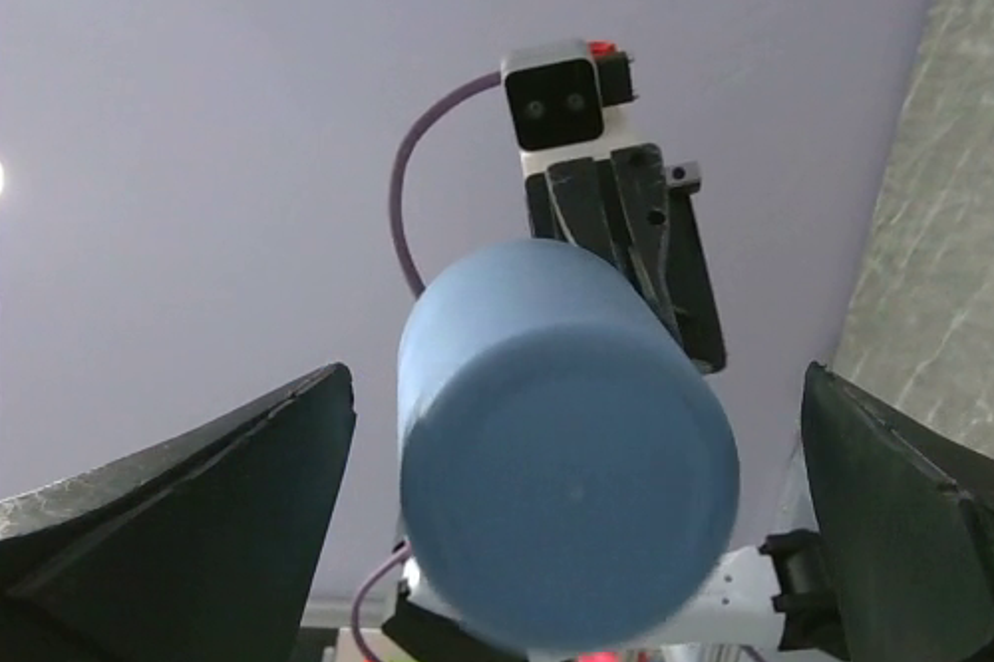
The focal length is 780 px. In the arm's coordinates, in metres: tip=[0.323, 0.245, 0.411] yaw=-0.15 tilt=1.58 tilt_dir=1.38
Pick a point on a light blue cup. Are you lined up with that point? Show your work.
Light blue cup: at (571, 474)
Going straight down, the gripper lands: right of the image
Error right in the image ≈ 0.001 m
Error up in the image ≈ -0.020 m
Image right, in the arm's axes = (cos(yaw), sin(yaw)) = (cos(-0.15), sin(-0.15)) = (0.989, -0.149)
Image up, in the arm's axes = (-sin(yaw), cos(yaw)) = (0.149, 0.989)
Move = error right × image right + error up × image up = 0.001 × (0.989, -0.149) + (-0.020) × (0.149, 0.989) = (-0.002, -0.020) m
Target = tip + move = (0.323, 0.245) + (-0.002, -0.020) = (0.321, 0.225) m
Distance to move = √((-0.002)² + (-0.020)²) = 0.02010 m
Lined up (within 0.02 m)? 0.02010 ≥ 0.02, so no
